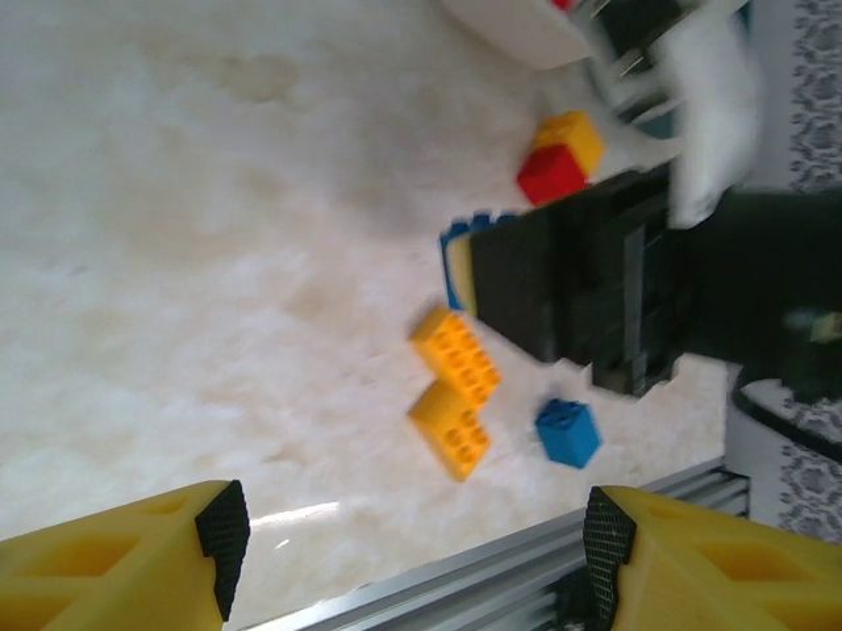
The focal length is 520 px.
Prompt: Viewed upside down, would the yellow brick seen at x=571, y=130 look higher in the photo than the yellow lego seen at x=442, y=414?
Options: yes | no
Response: no

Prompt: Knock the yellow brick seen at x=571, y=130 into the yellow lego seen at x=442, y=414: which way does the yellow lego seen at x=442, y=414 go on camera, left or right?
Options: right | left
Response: left

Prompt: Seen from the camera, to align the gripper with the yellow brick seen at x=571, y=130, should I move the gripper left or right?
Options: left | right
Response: right

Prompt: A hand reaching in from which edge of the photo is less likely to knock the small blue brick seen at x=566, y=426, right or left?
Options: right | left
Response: left

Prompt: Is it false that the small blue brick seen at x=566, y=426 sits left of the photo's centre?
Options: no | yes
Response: yes

